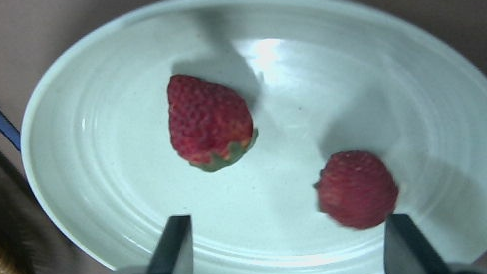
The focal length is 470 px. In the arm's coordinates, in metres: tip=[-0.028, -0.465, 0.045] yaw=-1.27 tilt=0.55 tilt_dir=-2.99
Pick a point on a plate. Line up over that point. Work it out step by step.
Plate: at (446, 130)
Spot straight below the gripper: (294, 138)
Gap right in the picture ≈ 0.057 m
Gap up in the picture ≈ 0.015 m
Picture right, in the arm's axes = (cos(yaw), sin(yaw)) = (cos(-1.27), sin(-1.27)) = (0.296, -0.955)
Picture up, in the arm's axes = (-sin(yaw), cos(yaw)) = (0.955, 0.296)
Move = gap right * picture right + gap up * picture up = 0.057 * (0.296, -0.955) + 0.015 * (0.955, 0.296) = (0.031, -0.050) m
New position = tip + move = (-0.028, -0.465) + (0.031, -0.050) = (0.003, -0.515) m
Length of the move = sqrt(0.031^2 + (-0.050)^2) = 0.059 m
Already lined up (within 0.02 m)? 0.059 >= 0.02, so no
